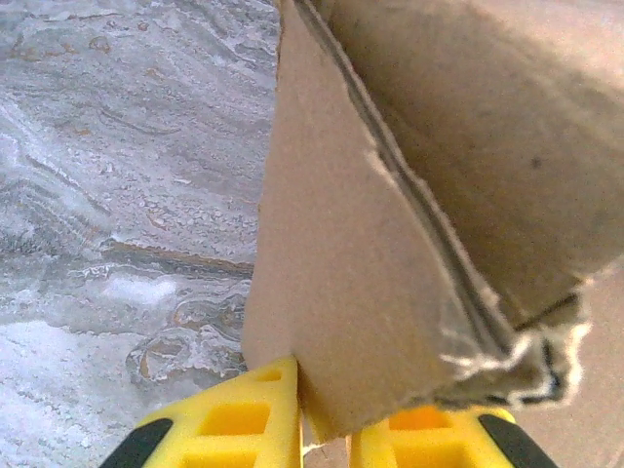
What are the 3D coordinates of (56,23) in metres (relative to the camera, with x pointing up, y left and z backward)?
(0.143, 0.177, -0.257)

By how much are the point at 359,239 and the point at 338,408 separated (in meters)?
0.04

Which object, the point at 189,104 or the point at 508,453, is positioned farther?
the point at 189,104

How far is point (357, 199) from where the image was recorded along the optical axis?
59 millimetres

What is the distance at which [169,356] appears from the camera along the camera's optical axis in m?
0.18

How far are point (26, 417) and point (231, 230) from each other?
0.407 feet

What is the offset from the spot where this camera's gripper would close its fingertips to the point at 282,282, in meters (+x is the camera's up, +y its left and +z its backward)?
(0.023, 0.010, -0.006)

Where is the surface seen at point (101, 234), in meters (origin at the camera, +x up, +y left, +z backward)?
(0.000, 0.114, -0.202)

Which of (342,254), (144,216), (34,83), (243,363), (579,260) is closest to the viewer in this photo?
(579,260)

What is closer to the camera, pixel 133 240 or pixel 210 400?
pixel 210 400

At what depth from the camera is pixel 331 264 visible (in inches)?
2.75

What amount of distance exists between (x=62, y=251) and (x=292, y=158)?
0.558 ft

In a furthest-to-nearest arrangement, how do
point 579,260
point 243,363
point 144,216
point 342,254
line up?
point 144,216, point 243,363, point 342,254, point 579,260

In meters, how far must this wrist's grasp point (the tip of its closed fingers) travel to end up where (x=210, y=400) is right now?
0.03

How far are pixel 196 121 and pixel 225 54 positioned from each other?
0.07 metres

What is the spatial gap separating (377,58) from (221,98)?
222 millimetres

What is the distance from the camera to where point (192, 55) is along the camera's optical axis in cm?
27.2

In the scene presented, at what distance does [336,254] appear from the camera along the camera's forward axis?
0.221ft

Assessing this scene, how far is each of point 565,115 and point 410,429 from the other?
2.12 inches

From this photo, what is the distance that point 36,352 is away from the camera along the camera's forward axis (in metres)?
0.17

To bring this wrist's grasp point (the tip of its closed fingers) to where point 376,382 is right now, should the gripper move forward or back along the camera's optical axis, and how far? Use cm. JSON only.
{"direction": "back", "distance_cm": 3.4}

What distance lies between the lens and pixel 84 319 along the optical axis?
0.18 m

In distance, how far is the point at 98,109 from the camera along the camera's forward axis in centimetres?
23.5

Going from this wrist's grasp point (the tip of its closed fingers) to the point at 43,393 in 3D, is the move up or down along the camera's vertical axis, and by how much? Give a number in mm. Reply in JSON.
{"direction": "down", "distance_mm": 35}

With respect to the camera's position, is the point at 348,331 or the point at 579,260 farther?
the point at 348,331

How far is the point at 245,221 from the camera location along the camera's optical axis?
0.734 feet

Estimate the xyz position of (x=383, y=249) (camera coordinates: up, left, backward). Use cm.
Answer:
(-0.2, -1.0, -5.5)
